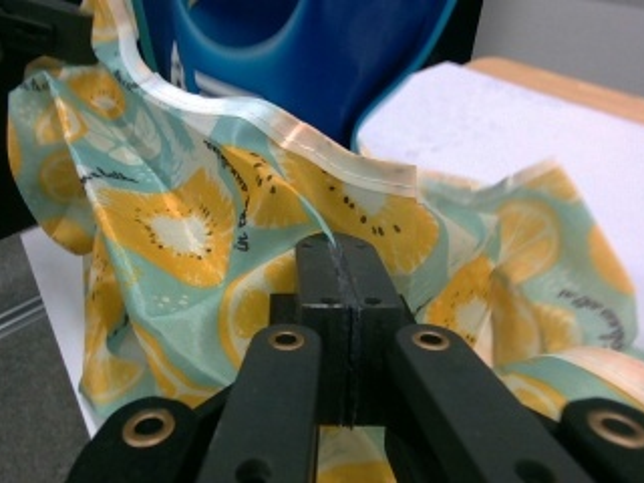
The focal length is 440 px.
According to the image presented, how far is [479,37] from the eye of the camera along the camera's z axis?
1543 millimetres

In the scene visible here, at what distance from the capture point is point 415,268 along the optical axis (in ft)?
0.412

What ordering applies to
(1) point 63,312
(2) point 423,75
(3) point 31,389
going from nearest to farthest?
(1) point 63,312 < (2) point 423,75 < (3) point 31,389

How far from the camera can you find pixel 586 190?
346 millimetres

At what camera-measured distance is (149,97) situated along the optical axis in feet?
0.465

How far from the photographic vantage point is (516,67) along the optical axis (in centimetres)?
55.4

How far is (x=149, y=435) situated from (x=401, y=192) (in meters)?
0.082

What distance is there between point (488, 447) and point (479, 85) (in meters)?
0.506

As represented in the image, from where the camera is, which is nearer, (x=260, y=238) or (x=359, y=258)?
(x=359, y=258)

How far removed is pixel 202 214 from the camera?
0.470 feet

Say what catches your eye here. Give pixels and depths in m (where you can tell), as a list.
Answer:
- cloth [170, 232]: 0.141 m
- package [300, 51]

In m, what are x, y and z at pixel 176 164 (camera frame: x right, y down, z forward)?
(-0.051, -0.027, 0.148)

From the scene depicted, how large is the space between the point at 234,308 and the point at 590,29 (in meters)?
1.565

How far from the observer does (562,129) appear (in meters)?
0.413

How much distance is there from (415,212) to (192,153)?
73mm

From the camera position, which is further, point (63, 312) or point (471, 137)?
point (471, 137)

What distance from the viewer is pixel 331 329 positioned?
0.261 feet

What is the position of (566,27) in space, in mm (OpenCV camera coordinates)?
(727, -640, 1346)
